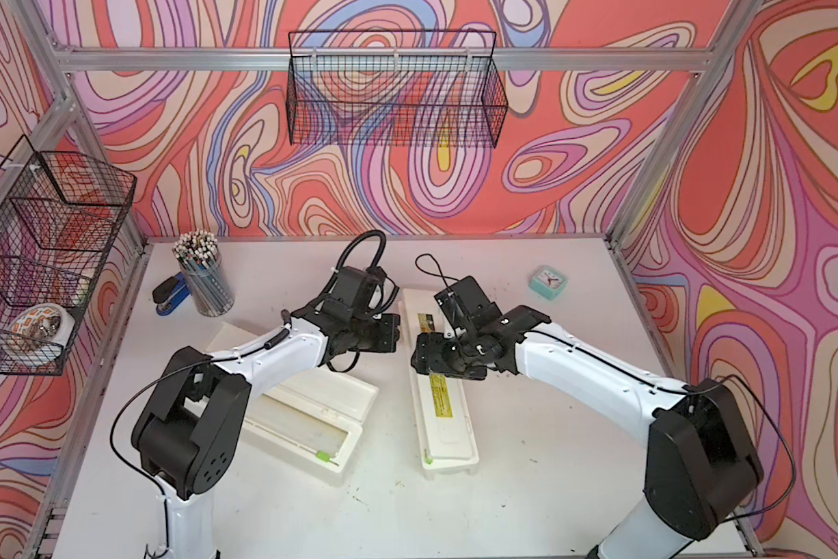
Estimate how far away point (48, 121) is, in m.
0.891
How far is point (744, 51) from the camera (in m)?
0.862
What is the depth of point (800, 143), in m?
0.743
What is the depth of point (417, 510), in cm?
83.5
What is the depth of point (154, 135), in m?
1.048
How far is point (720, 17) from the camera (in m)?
0.872
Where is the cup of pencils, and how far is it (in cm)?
(198, 252), 95.3 cm
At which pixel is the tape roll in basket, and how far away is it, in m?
(42, 322), 0.743 m
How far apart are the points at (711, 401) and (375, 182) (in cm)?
81.3
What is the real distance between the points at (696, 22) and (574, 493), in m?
0.842
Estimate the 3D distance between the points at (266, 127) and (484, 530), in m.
0.861
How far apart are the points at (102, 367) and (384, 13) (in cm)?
89.4
